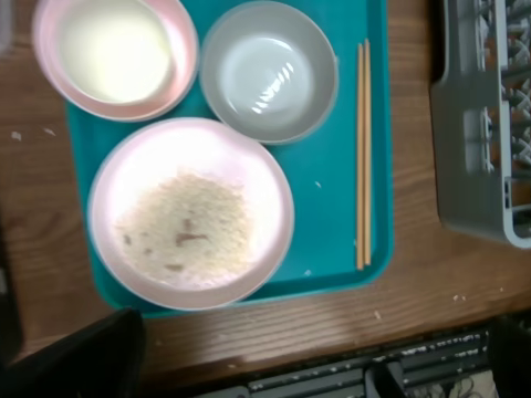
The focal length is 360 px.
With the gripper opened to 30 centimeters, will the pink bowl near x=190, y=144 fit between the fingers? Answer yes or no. Yes.
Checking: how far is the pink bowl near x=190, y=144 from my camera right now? 33.9 centimeters.
